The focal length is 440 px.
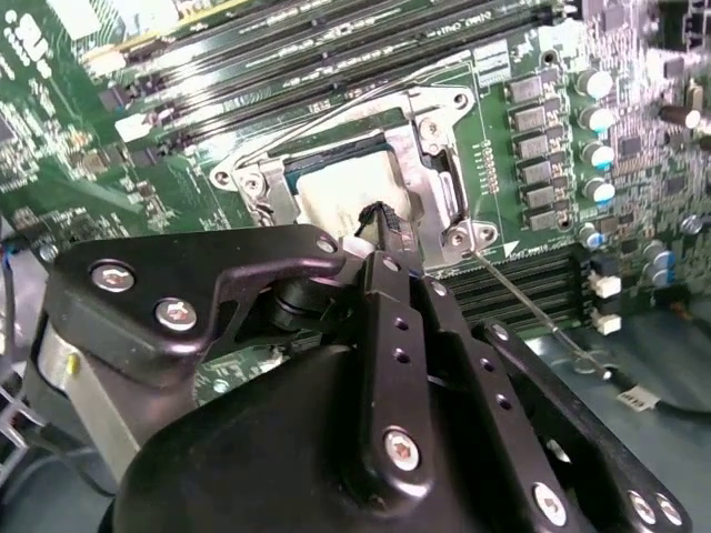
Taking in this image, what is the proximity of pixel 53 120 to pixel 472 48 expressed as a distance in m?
0.156

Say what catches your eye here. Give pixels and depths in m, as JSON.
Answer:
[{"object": "cpu", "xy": [333, 191], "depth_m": 0.168}, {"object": "thin socket lever", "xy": [540, 315], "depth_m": 0.201}]

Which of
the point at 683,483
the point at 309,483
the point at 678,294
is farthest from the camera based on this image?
the point at 678,294

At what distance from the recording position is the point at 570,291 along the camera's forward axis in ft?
0.640

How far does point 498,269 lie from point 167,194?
0.471 ft

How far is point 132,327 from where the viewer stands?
6.8 centimetres

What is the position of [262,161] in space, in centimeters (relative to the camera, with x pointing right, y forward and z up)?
(-3.5, 16.7, 3.8)

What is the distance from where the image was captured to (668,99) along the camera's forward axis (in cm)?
15.7

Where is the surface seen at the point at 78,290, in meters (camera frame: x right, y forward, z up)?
(-0.043, 0.068, -0.004)

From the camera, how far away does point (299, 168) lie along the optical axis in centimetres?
16.6

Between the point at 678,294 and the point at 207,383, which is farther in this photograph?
the point at 207,383

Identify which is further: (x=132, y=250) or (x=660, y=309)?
(x=660, y=309)

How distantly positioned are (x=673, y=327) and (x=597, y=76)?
0.394 feet

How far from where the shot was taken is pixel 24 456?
24.8cm

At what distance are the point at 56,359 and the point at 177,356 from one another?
0.024 metres

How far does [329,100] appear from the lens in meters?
0.157

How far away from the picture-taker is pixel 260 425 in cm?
6.6

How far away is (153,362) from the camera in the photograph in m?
0.069
